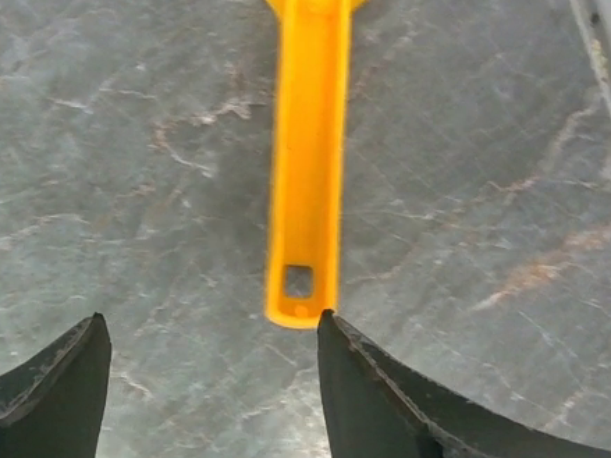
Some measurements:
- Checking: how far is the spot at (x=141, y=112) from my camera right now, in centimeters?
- 22.1 centimeters
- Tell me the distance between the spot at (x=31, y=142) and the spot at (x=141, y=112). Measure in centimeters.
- 4.3 centimeters
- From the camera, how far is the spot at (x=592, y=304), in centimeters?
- 23.6 centimeters
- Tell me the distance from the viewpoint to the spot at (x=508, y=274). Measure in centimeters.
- 23.4 centimeters
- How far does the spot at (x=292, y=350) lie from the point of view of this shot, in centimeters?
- 22.5 centimeters
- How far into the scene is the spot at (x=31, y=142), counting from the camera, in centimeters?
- 21.6 centimeters
